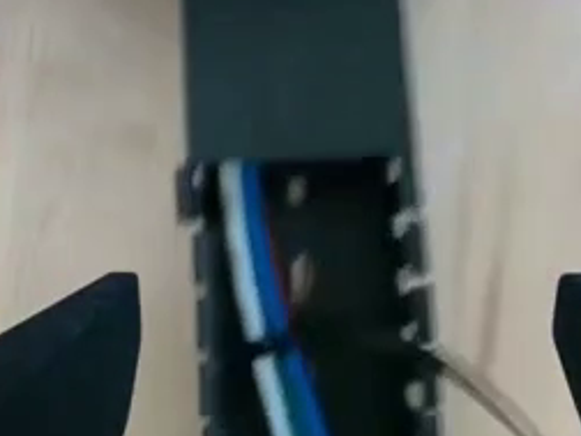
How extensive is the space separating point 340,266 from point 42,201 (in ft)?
0.28

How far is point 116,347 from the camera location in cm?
9.4

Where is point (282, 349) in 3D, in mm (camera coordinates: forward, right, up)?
(166, -2, -29)

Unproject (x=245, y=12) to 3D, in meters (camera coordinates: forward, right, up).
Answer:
(0.166, -0.010, 0.046)

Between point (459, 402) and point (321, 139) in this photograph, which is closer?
point (321, 139)

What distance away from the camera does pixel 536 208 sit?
0.727 ft

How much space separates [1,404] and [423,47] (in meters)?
0.18

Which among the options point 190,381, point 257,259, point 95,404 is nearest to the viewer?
point 95,404

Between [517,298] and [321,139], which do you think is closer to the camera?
[321,139]

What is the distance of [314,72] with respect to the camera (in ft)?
0.55

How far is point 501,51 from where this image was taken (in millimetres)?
225

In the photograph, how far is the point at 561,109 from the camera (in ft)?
0.74

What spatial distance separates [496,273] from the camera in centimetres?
21.8

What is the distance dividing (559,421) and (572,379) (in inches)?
4.96

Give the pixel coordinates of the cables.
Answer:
[263, 305]

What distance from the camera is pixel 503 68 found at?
22.4cm

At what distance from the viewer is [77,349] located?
0.264 feet

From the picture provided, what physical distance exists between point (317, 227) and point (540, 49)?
10.1 centimetres
